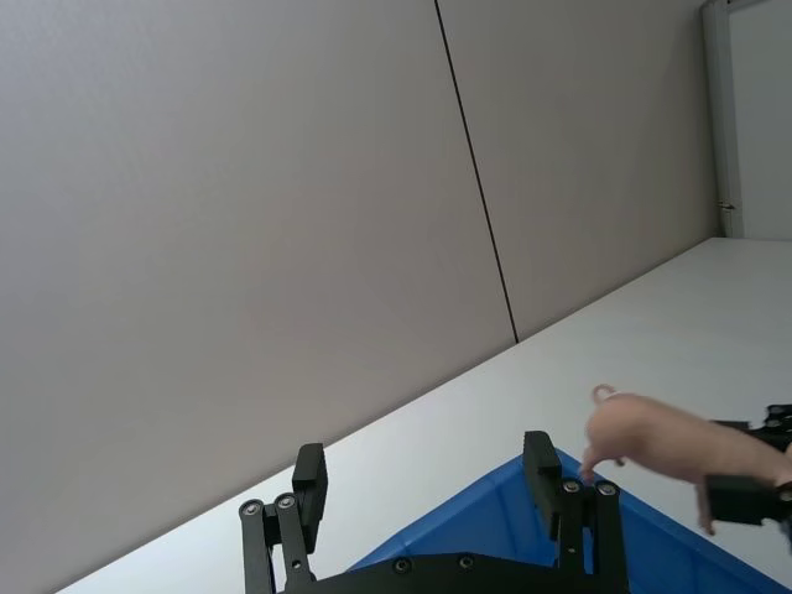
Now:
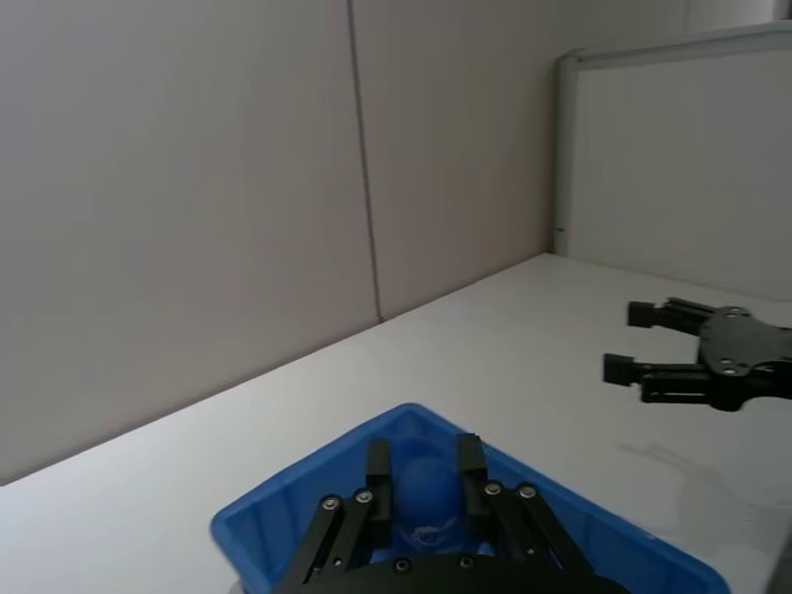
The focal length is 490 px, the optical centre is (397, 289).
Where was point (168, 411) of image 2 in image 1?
hidden
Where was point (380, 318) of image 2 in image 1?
[516, 338]
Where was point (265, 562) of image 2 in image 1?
out of view
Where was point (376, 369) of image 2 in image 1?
[515, 396]
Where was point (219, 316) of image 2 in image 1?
[349, 354]
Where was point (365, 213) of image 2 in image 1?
[486, 228]
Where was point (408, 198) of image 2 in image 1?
[533, 204]
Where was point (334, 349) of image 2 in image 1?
[470, 376]
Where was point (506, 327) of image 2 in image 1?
[669, 334]
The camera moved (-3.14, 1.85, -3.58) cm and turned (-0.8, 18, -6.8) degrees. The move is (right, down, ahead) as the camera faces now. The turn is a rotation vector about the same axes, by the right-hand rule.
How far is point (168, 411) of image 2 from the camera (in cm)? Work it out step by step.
Match in image 1: hidden, so can't triangulate
Estimated depth ≈ 52.4 cm
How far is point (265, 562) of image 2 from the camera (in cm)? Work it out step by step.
Match in image 1: out of view, so can't triangulate
Estimated depth ≈ 31.4 cm
